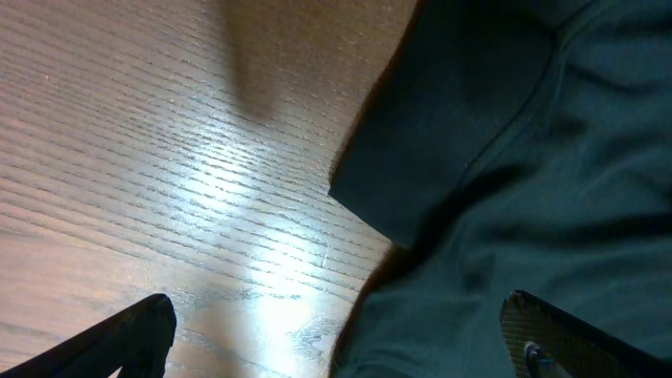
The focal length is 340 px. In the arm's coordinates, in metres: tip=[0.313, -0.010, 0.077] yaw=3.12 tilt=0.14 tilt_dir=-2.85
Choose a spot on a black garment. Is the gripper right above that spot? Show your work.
Black garment: at (505, 171)
Going straight down, the gripper lands at: (313, 184)
Error right in the picture ~ 0.105 m
Error up in the picture ~ 0.004 m
Picture right, in the arm's axes = (cos(yaw), sin(yaw)) = (cos(3.12), sin(3.12)) = (-1.000, 0.022)
Picture up, in the arm's axes = (-sin(yaw), cos(yaw)) = (-0.022, -1.000)
Move = error right * picture right + error up * picture up = 0.105 * (-1.000, 0.022) + 0.004 * (-0.022, -1.000) = (-0.105, -0.002) m
New position = tip + move = (0.313, -0.010) + (-0.105, -0.002) = (0.208, -0.012) m
Distance to move = sqrt((-0.105)**2 + (-0.002)**2) = 0.105 m
Lined up (within 0.02 m)? 0.105 >= 0.02, so no
